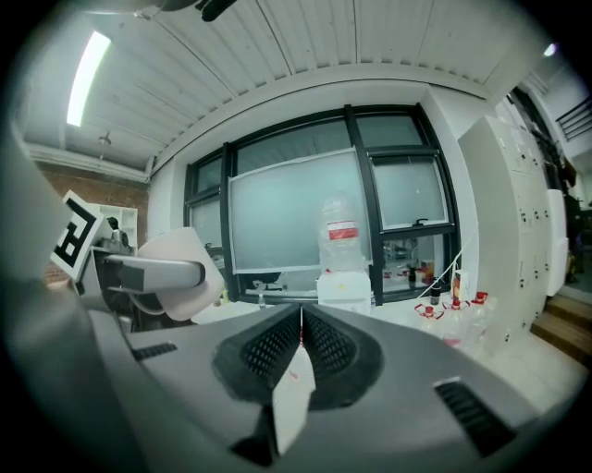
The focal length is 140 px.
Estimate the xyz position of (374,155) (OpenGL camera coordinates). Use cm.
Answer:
(71.2, 76.7, -113.7)

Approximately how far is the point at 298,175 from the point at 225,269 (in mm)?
1394

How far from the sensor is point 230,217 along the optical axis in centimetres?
164.8

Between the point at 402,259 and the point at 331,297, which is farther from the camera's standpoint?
the point at 402,259

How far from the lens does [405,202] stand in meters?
1.145

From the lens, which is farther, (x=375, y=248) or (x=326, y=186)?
(x=326, y=186)

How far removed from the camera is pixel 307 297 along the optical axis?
4.778 ft

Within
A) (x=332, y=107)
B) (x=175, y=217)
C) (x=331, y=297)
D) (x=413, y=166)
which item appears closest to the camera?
(x=331, y=297)

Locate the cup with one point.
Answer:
(178, 244)

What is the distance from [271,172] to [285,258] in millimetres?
987

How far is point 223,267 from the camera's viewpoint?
1683mm

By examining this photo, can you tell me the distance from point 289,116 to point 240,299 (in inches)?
90.93

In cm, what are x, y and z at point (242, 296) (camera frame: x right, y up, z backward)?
(-71.9, -76.7, -163.9)

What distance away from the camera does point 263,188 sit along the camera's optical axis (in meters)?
1.542

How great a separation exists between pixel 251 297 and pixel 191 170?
228.1 cm

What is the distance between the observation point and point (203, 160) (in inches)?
72.57

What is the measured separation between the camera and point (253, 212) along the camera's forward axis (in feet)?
5.162

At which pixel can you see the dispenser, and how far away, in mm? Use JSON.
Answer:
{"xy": [344, 288], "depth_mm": 710}

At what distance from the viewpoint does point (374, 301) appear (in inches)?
43.59
